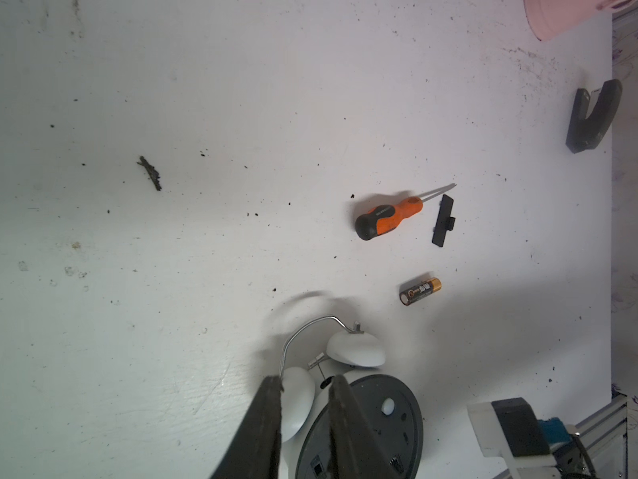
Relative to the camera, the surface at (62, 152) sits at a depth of 15.8 centimetres.
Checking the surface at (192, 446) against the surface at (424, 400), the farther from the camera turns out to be the surface at (424, 400).
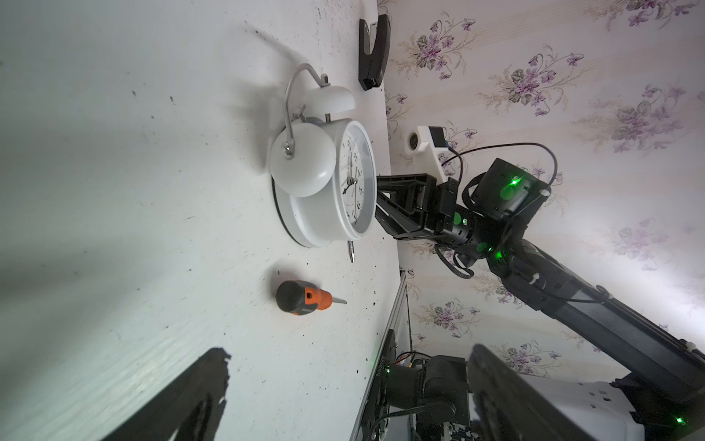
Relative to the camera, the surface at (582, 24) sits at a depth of 47.4 centimetres.
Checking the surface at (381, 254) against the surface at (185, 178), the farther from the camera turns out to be the surface at (381, 254).
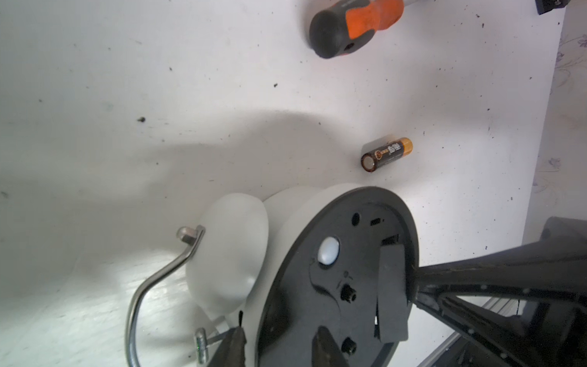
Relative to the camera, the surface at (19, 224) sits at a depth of 8.7 centimetres.
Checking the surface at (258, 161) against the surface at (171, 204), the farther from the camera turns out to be the surface at (258, 161).
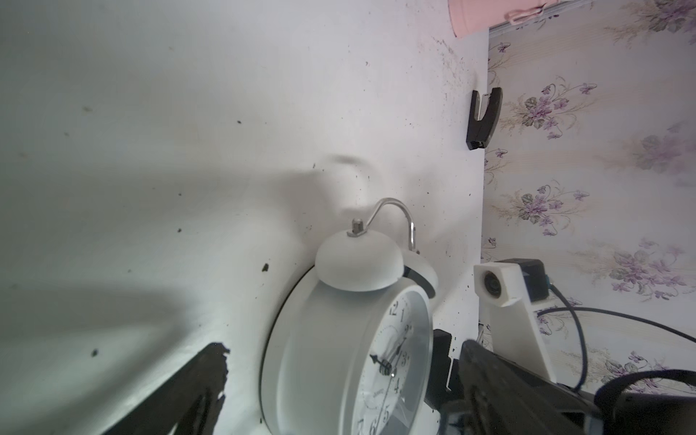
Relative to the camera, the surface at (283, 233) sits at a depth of 13.7 centimetres.
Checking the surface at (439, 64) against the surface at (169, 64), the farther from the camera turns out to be the surface at (439, 64).
